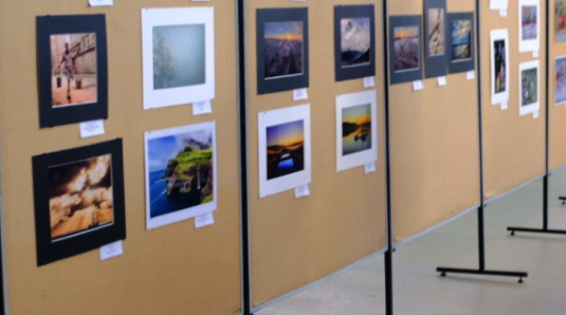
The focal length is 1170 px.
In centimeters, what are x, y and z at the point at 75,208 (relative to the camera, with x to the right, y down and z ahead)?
(-57, 14, 326)

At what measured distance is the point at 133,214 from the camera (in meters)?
3.51

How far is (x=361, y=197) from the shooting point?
4.89 metres

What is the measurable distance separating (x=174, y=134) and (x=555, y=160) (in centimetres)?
416

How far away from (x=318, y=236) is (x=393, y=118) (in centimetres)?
78

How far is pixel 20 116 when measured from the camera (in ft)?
9.90

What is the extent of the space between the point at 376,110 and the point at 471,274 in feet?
6.27

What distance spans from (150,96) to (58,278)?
63cm

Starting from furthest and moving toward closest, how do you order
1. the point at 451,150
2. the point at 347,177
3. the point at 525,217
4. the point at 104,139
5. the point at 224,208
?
the point at 525,217 > the point at 451,150 > the point at 347,177 > the point at 224,208 > the point at 104,139

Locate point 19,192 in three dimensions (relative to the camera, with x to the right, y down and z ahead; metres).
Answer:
(-0.68, 0.09, 3.04)

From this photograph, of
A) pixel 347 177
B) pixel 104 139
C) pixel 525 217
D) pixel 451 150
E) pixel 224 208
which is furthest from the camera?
pixel 525 217

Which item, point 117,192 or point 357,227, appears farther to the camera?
point 357,227

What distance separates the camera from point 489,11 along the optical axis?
240 inches

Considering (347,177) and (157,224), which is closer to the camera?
(157,224)

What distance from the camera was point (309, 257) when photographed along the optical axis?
4530mm

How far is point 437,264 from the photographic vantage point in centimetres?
677

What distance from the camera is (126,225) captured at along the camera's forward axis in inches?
137

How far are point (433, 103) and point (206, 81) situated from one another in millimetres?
1909

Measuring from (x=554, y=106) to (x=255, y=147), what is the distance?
11.8 feet

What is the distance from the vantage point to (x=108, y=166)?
336 centimetres

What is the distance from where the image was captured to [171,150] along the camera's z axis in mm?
3646

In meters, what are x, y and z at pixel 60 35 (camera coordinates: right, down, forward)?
(-0.59, -0.33, 3.14)

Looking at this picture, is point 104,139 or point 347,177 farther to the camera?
point 347,177
